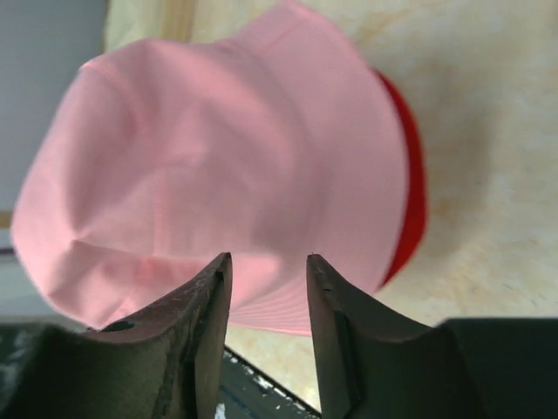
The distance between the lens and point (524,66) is 28.5 cm.
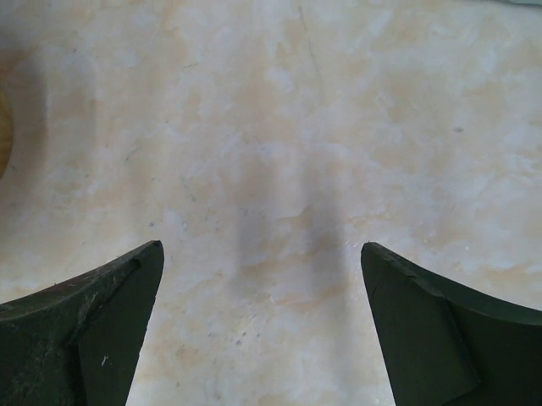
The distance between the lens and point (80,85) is 27.6 cm.
